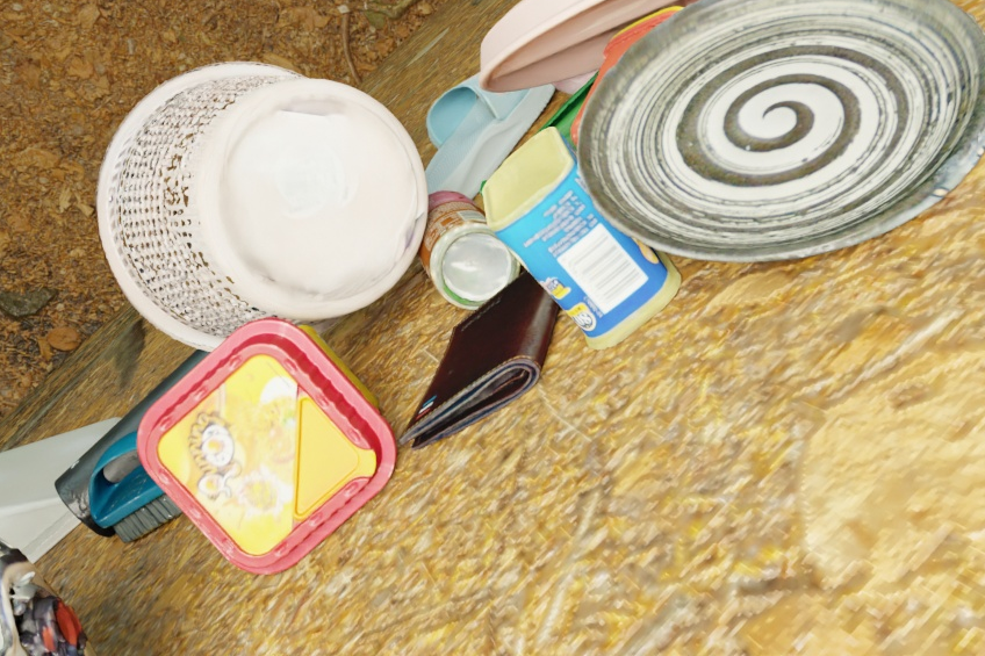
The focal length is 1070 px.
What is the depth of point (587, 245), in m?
0.512
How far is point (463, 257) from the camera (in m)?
0.699
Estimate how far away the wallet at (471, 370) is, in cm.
59.9
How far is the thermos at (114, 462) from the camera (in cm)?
93.6
